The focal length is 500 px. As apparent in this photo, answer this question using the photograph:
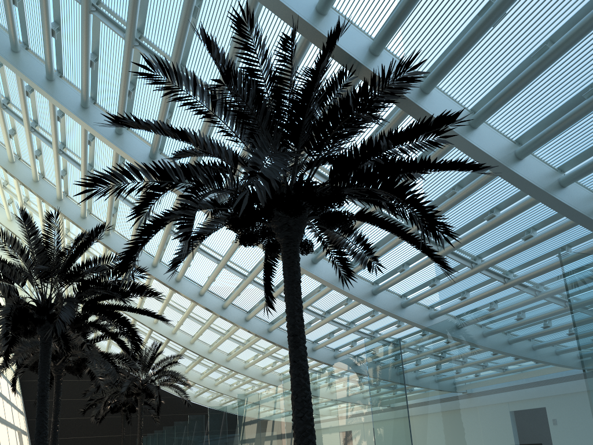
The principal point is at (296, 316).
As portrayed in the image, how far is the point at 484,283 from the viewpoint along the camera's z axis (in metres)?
12.6

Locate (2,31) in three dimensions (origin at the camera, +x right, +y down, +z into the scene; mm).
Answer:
(-6850, -6625, 11745)

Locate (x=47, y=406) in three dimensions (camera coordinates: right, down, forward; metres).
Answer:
(-5.08, 1.83, 10.29)

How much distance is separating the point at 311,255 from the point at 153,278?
27.7 feet

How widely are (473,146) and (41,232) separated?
18675mm

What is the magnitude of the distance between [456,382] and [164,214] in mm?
4458

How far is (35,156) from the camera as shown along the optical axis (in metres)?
15.8

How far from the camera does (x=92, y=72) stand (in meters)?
11.4

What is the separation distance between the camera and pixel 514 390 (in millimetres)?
4648

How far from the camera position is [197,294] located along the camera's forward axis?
60.0ft

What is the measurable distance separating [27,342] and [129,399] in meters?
18.6

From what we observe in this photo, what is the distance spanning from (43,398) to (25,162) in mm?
10677

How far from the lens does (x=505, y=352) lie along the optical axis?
15.6ft

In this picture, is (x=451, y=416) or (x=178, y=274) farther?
(x=178, y=274)

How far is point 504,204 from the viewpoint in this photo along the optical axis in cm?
978

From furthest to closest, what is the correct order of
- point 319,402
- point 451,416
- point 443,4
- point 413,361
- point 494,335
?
1. point 443,4
2. point 319,402
3. point 413,361
4. point 451,416
5. point 494,335

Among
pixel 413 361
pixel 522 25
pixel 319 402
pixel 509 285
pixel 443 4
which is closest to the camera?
pixel 413 361

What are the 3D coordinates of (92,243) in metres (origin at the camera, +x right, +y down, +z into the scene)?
(-4.75, -1.71, 11.78)

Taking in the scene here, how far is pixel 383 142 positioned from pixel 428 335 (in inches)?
104

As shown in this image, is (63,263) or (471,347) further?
(63,263)

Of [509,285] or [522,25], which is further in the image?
[522,25]

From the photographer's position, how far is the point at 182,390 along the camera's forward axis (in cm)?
2455

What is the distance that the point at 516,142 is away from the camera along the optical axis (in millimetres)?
8356
